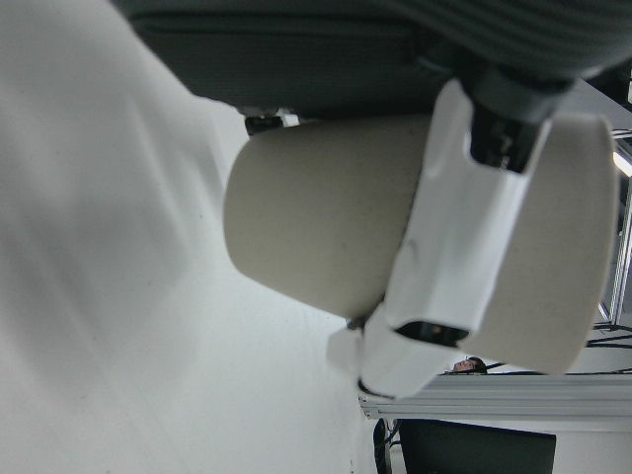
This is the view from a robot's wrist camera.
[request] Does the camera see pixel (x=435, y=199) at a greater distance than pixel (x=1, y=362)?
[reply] no
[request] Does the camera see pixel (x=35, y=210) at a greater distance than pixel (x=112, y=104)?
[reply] no
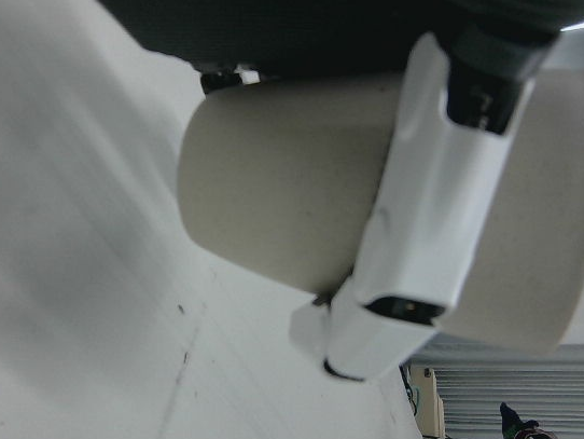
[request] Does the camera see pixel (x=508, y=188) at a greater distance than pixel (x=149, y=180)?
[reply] no
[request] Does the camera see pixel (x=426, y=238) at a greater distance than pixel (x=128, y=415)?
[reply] no
